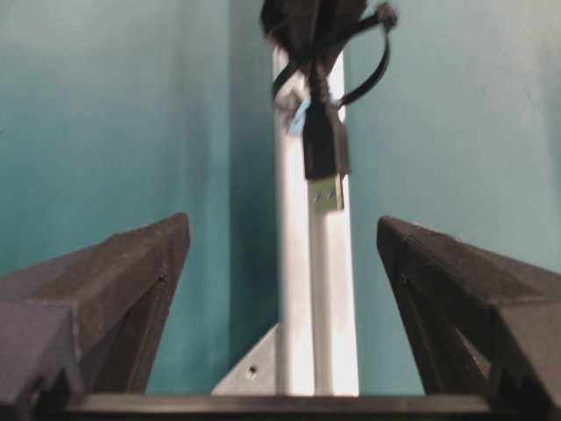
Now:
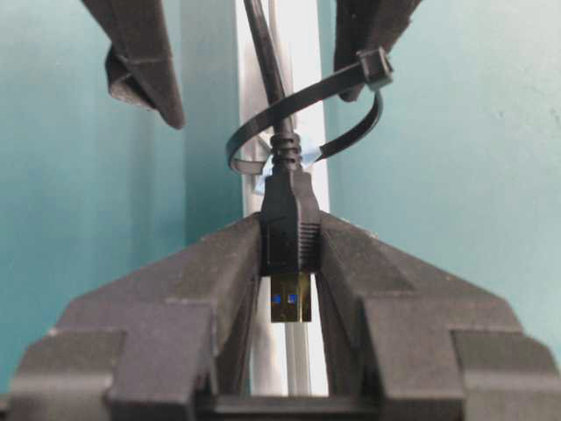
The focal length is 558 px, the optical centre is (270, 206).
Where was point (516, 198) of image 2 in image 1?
[494, 156]
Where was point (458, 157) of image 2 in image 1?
[447, 122]
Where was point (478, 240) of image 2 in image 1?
[463, 187]
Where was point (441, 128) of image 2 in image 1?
[433, 99]
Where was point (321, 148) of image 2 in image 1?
[342, 98]
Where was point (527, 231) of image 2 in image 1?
[502, 182]
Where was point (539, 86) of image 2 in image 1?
[513, 69]
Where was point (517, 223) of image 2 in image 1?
[495, 175]
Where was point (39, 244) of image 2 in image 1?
[113, 177]
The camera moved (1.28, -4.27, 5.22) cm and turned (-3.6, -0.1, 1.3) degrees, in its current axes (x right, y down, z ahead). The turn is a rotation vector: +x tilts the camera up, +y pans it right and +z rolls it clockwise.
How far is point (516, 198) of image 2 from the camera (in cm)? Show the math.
In image 1: (494, 156)
Lens distortion: small
With the camera's turn undone = (494, 156) rotated by (3.6, 0.1, -1.3) degrees = (495, 115)
Shift in y = 115 − 198 = -83 px
Pixels from centre = 115 − 206 = -91 px
Depth = (focal length × move down − pixels from centre × move ahead) / shift = (558 × (-4.27) − (-91) × 5.22) / (-83) = (-2382.66 − (-475.02)) / (-83) = -1907.64 / (-83) = 23.0 cm
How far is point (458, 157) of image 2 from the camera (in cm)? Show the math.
In image 1: (447, 122)
Lens distortion: small
With the camera's turn undone = (447, 122) rotated by (3.6, 0.1, -1.3) degrees = (448, 82)
Shift in y = 82 − 157 = -75 px
Pixels from centre = 82 − 206 = -124 px
Depth = (focal length × move down − pixels from centre × move ahead) / shift = (558 × (-4.27) − (-124) × 5.22) / (-75) = (-2382.66 − (-647.28)) / (-75) = -1735.38 / (-75) = 23.1 cm
